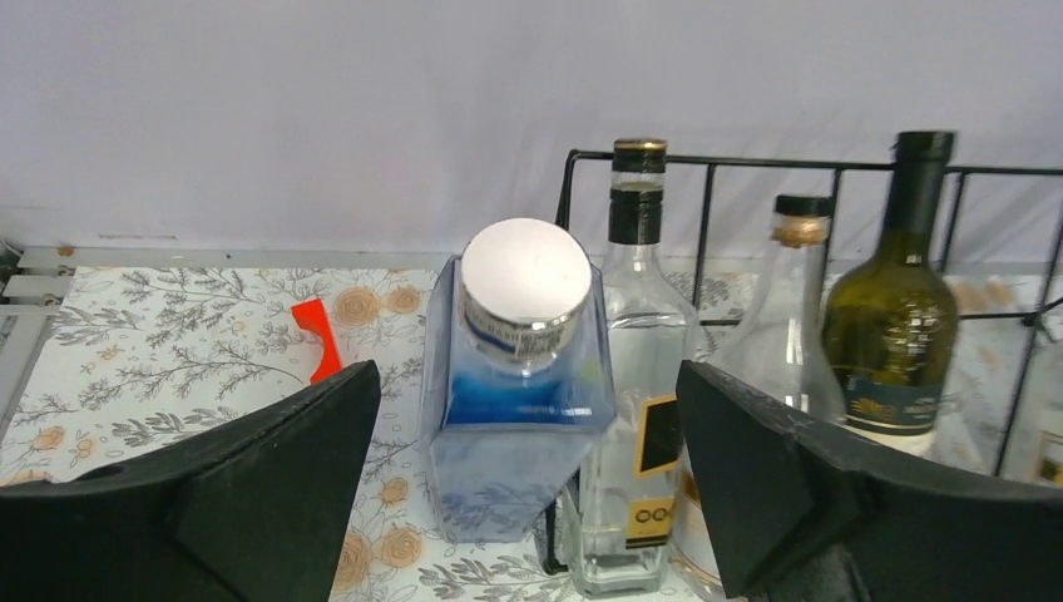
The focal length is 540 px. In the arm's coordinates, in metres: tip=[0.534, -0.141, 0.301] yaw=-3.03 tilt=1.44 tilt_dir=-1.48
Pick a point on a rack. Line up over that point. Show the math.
Rack: pixel (839, 168)
Where the gripper would land: (526, 374)
Gap right in the image ≈ 0.199 m
Gap up in the image ≈ 0.182 m
Image right, in the arm's axes = (cos(yaw), sin(yaw)) = (cos(-3.03), sin(-3.03)) = (-0.994, -0.111)
Image up, in the arm's axes = (-sin(yaw), cos(yaw)) = (0.111, -0.994)
Move = gap right × image right + gap up × image up = 0.199 × (-0.994, -0.111) + 0.182 × (0.111, -0.994) = (-0.178, -0.203) m
Target = tip + move = (0.534, -0.141) + (-0.178, -0.203) = (0.356, -0.344) m
Distance to move = √((-0.178)² + (-0.203)²) = 0.270 m
Already lined up (within 0.02 m)? 0.270 ≥ 0.02, so no
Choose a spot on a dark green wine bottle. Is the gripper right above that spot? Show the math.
Dark green wine bottle: pixel (891, 319)
Where the gripper would land: (526, 374)
Gap right in the image ≈ 0.229 m
Gap up in the image ≈ 0.099 m
Image right, in the arm's axes = (cos(yaw), sin(yaw)) = (cos(-3.03), sin(-3.03)) = (-0.994, -0.111)
Image up, in the arm's axes = (-sin(yaw), cos(yaw)) = (0.111, -0.994)
Move = gap right × image right + gap up × image up = 0.229 × (-0.994, -0.111) + 0.099 × (0.111, -0.994) = (-0.217, -0.124) m
Target = tip + move = (0.534, -0.141) + (-0.217, -0.124) = (0.317, -0.265) m
Distance to move = √((-0.217)² + (-0.124)²) = 0.250 m
Lined up (within 0.02 m)? 0.250 ≥ 0.02, so no
